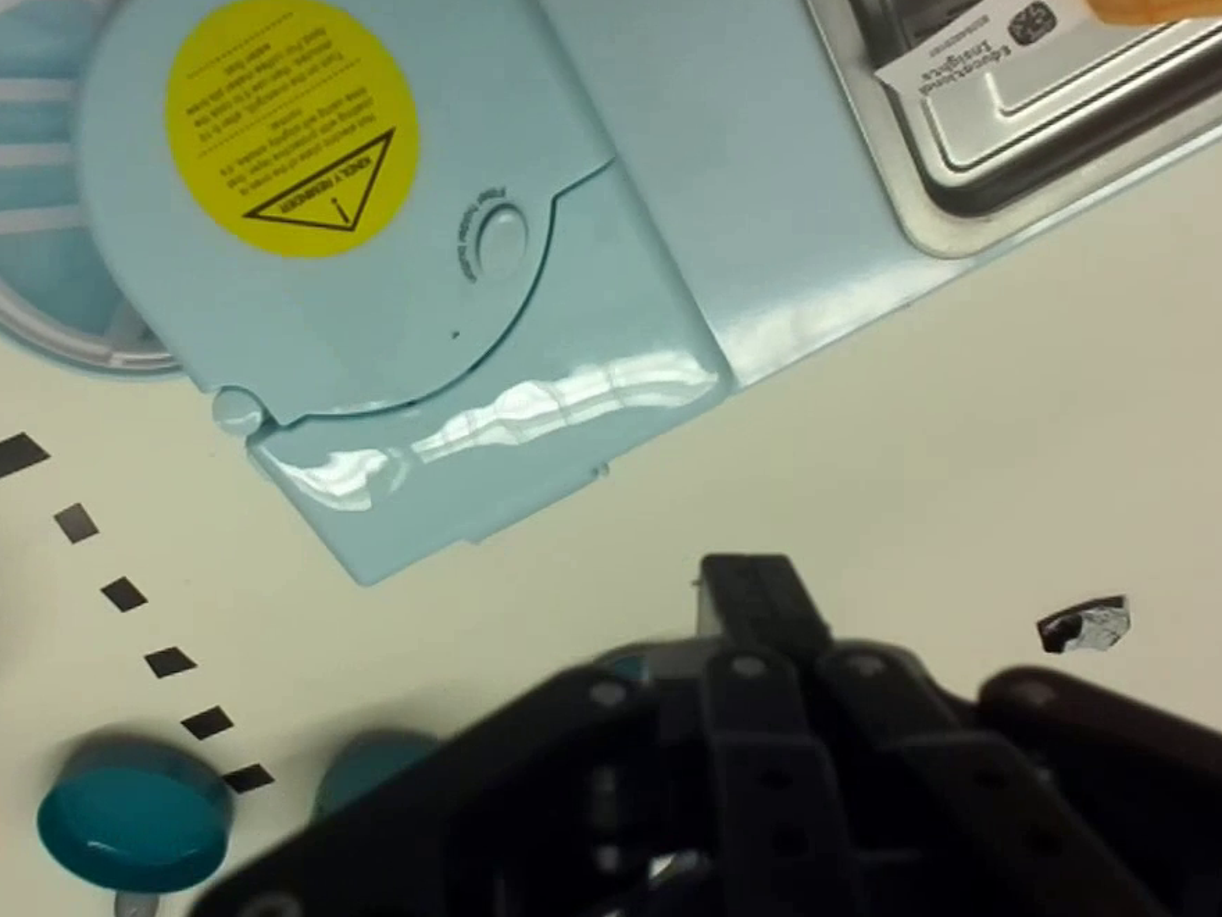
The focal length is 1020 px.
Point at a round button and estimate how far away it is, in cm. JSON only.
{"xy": [501, 242], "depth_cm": 27.6}
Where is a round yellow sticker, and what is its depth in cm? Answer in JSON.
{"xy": [292, 120], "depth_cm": 26.2}
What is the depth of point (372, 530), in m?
0.322
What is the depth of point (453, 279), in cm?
28.2
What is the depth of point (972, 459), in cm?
54.4
